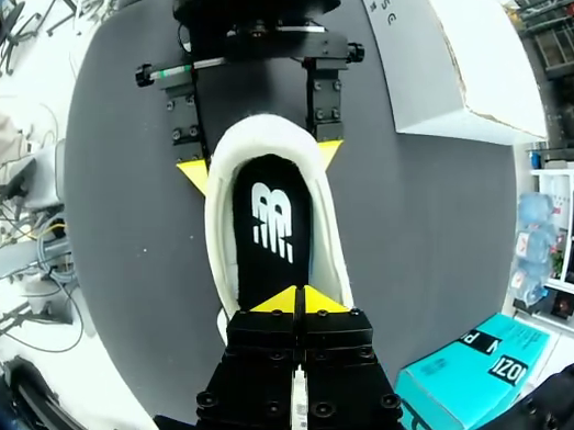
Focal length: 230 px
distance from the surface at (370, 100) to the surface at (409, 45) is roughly 7.9 cm
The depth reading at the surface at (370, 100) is 21.7 cm.
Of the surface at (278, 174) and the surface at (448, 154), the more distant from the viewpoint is the surface at (448, 154).
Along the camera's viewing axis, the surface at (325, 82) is 13.4 cm out.
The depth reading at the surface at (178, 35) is 17.3 cm.
